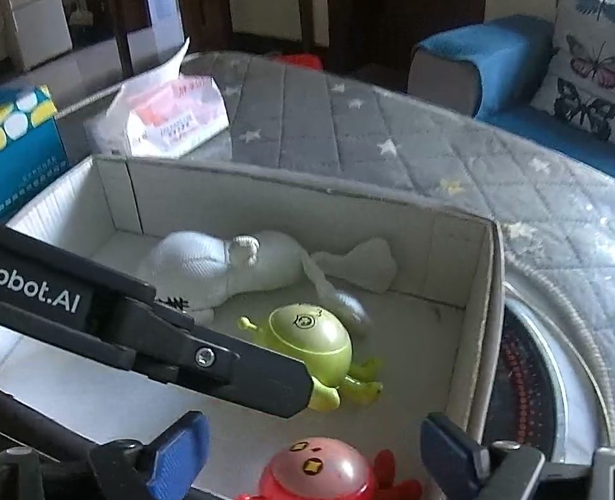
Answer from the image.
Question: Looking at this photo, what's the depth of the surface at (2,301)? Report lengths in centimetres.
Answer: 8.3

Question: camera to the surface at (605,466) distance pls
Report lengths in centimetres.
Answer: 7.1

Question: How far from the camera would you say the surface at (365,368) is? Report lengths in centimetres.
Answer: 23.8

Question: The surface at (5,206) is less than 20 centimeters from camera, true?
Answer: No

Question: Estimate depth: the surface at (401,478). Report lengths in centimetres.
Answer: 20.7

